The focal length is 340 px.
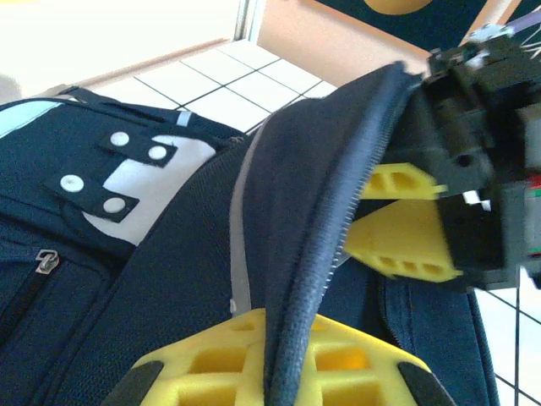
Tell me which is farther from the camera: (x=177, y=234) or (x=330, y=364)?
(x=177, y=234)

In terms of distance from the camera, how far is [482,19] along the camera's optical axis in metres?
0.539

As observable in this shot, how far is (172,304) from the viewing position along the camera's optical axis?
0.177m

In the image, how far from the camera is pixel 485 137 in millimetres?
129

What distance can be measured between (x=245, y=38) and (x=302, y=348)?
0.795 m

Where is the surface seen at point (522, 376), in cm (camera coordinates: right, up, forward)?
(24.7, -16.7, 32.2)

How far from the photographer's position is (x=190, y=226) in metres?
0.200

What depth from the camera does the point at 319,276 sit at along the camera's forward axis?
6.5 centimetres

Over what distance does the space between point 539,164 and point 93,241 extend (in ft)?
0.825

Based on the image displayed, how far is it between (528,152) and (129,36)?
0.554m

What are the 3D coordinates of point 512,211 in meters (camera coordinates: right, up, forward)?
(0.090, -0.002, 0.123)

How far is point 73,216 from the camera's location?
23.9 centimetres

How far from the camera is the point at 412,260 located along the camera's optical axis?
6.79 inches

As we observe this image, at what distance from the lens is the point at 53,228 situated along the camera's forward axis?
234 millimetres

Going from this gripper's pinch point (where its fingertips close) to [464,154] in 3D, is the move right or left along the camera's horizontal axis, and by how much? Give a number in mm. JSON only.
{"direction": "right", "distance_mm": 69}

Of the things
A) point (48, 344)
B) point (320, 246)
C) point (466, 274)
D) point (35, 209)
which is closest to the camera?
point (320, 246)

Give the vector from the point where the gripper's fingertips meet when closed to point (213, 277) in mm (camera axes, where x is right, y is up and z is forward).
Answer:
(-32, -5, 88)

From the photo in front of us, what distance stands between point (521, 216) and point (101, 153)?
0.284 m

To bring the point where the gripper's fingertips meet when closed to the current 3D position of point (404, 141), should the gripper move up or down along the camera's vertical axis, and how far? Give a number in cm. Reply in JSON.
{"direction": "up", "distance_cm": 5.8}

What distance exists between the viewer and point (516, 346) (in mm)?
345

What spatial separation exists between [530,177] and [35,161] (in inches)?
12.11

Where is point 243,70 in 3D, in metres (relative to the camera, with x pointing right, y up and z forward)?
(-0.046, 0.246, 0.611)

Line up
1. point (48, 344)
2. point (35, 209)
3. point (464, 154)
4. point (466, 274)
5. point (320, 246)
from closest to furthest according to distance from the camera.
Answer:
point (320, 246), point (464, 154), point (466, 274), point (48, 344), point (35, 209)

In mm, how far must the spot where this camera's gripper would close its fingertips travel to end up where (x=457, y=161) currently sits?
87

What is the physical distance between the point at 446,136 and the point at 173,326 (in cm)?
15.2

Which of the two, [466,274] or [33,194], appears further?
[33,194]

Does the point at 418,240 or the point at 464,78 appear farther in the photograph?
the point at 418,240
